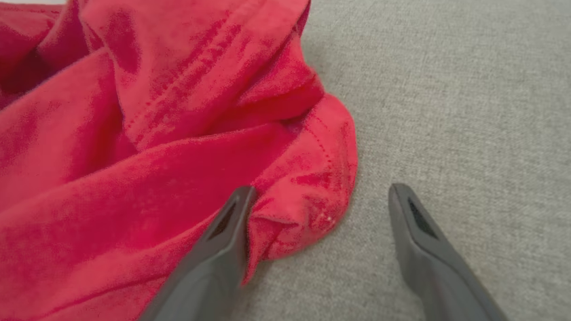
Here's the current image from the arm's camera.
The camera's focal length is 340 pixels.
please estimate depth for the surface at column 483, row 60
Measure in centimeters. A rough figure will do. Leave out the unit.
15
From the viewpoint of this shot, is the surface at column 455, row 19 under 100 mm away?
No
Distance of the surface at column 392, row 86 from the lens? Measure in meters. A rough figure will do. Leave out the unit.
0.15
